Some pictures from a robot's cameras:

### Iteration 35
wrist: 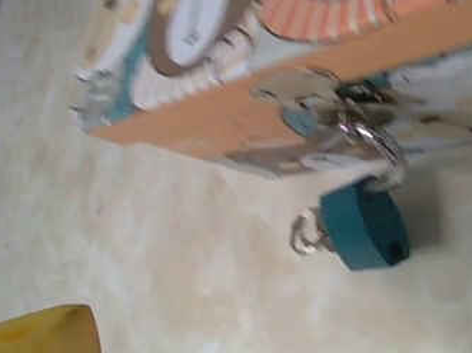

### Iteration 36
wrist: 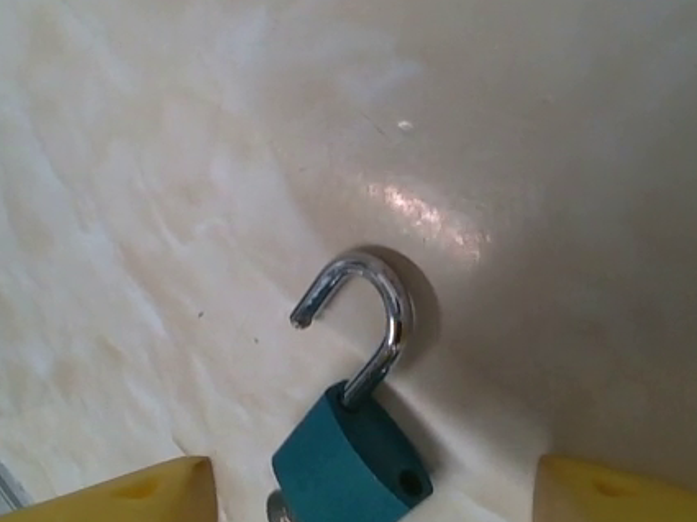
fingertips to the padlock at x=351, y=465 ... 1.3 centimeters
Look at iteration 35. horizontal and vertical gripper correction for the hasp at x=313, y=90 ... left 0.1 centimeters; up 2.7 centimeters
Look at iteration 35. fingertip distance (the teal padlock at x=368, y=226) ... 5.4 centimeters
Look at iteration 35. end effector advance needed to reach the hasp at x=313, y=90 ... 4.0 centimeters
